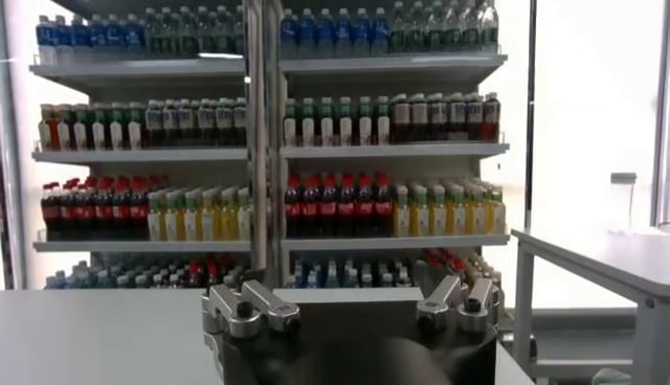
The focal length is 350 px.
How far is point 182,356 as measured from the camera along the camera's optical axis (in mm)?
431

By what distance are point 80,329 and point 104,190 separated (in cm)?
106.2

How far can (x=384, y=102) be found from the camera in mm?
1345

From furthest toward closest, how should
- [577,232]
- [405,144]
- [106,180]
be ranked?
[106,180], [405,144], [577,232]

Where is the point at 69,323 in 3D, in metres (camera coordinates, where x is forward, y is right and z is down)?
(0.517, -0.404, 0.191)

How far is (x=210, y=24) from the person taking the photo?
53.08 inches

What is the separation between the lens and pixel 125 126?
1.365m

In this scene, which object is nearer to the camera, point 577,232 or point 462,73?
point 577,232

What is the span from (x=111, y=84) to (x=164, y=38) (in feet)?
1.276

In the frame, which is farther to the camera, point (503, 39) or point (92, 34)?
point (503, 39)

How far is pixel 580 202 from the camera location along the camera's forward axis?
6.115ft

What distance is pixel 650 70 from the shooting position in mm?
1797

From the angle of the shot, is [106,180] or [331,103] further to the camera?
[106,180]

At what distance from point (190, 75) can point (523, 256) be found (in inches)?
55.97

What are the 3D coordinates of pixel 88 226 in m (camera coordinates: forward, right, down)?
(1.377, -1.003, 0.119)

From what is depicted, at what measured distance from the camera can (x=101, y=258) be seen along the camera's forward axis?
162.0 cm

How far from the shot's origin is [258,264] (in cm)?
124.2

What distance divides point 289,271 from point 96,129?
38.00 inches

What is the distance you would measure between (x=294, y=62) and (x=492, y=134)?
81.6cm

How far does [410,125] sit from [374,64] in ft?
0.893

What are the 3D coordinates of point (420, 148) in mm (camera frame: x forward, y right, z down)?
(1308, 305, -183)

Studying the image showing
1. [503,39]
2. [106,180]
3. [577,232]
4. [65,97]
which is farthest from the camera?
[65,97]

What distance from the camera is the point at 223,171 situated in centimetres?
166.7
